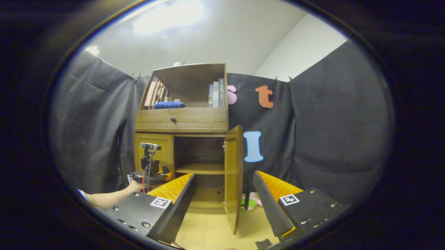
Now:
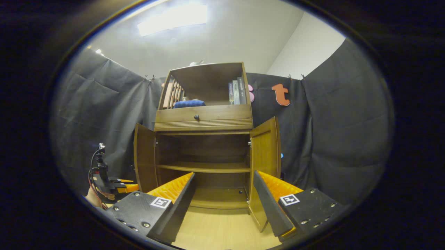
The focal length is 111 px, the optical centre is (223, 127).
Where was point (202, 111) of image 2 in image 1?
[179, 113]
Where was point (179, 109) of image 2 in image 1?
[158, 110]
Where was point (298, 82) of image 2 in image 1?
[284, 84]
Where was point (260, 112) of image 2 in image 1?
[242, 114]
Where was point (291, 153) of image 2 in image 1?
[272, 156]
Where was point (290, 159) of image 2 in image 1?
[270, 161]
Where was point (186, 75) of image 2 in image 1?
[169, 75]
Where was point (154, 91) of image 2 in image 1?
[140, 89]
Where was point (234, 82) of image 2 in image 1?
[215, 83]
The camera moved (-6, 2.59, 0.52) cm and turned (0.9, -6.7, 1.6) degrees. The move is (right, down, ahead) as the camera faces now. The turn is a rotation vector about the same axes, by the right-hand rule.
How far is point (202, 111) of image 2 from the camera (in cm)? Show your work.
Same point in image 1: (179, 113)
Lens distortion: small
Corrected for the turn = (179, 113) rotated by (-0.9, 6.7, -1.6) degrees = (193, 116)
Parallax in x = 193 - 202 = -9 px, too small to triangulate
Estimated depth ≈ 57.3 cm
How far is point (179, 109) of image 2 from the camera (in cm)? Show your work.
Same point in image 1: (158, 110)
Lens distortion: too large to triangulate
Estimated depth ≈ 58.3 cm
